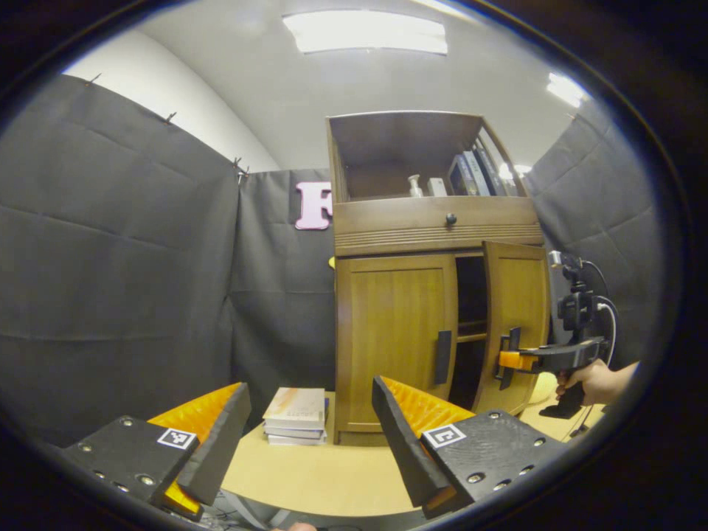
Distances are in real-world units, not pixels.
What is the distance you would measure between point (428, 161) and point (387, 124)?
0.281 meters

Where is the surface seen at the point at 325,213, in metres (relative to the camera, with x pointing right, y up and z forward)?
(-0.150, 0.326, 1.266)

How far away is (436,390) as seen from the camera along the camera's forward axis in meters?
0.450

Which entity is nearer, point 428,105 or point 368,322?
point 368,322

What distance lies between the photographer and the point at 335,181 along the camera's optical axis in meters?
0.638

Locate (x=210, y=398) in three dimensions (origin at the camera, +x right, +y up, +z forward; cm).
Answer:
(-8.1, -9.2, 10.0)

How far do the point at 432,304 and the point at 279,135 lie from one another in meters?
2.520

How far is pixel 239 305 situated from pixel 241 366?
1.127 ft

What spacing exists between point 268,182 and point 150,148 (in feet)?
2.485

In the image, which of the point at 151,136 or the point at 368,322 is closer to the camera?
the point at 368,322

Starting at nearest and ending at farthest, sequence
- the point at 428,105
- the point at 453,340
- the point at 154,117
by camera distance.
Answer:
the point at 453,340 < the point at 154,117 < the point at 428,105

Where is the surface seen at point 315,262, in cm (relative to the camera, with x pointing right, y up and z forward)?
(-18.5, 1.4, 112.1)

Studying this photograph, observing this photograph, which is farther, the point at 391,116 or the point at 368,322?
the point at 391,116

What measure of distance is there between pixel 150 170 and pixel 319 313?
3.466 feet

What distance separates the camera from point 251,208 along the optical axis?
118.7cm

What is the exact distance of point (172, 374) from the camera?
600 mm

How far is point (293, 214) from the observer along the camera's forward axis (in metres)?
1.215

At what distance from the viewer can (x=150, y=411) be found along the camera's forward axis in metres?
0.443

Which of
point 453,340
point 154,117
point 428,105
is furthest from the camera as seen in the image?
point 428,105

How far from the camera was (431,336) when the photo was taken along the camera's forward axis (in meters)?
0.472

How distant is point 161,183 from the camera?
0.698 metres

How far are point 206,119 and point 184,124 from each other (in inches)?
13.32

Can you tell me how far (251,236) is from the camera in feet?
3.664
